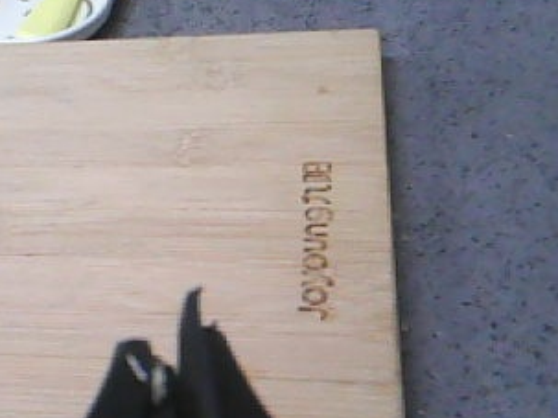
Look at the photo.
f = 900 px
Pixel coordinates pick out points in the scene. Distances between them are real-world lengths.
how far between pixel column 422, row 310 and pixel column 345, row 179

I'd say 5.1 centimeters.

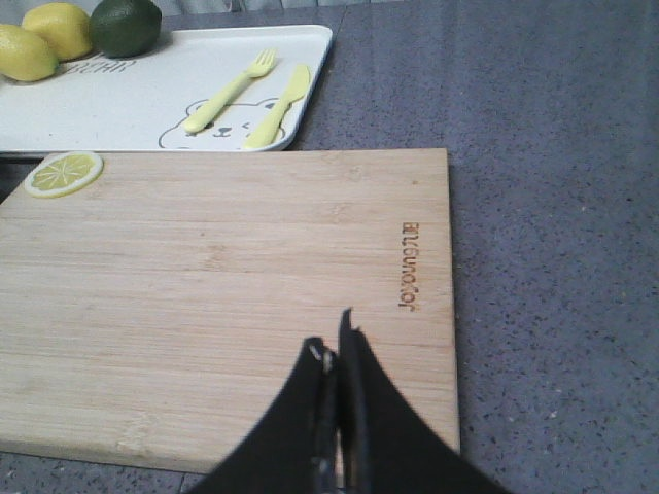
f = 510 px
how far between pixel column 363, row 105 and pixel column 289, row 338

I'd say 27.3 centimeters.

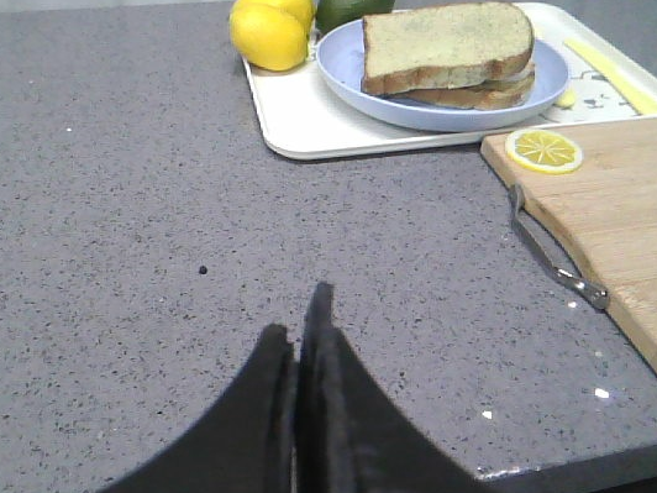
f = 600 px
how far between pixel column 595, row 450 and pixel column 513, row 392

I'd say 4.5 centimeters.

